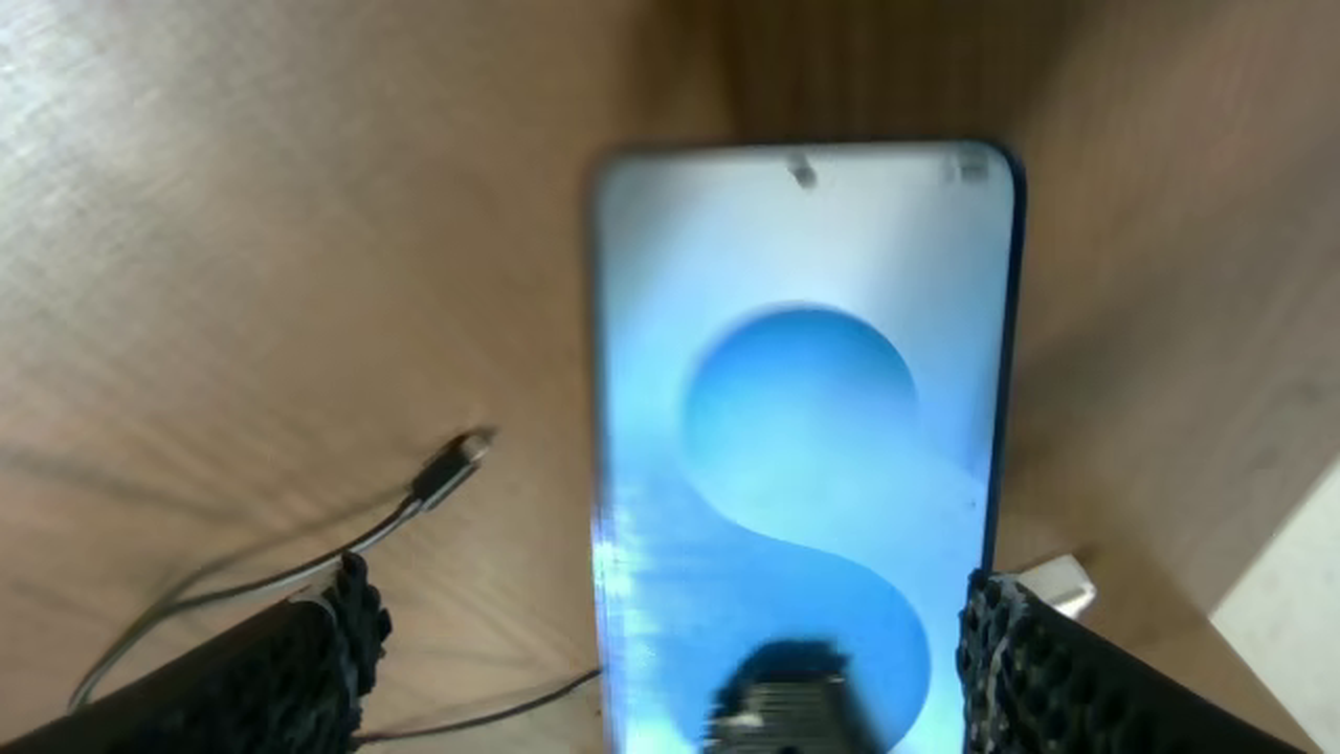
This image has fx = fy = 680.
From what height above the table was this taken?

15.1 centimeters

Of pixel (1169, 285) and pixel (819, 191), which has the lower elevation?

pixel (1169, 285)

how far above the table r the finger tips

11.2 centimeters

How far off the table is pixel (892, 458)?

9.3 centimeters

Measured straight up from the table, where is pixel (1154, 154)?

0.0 centimeters

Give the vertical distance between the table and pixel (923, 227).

7.3 centimeters

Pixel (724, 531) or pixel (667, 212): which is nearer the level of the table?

pixel (667, 212)

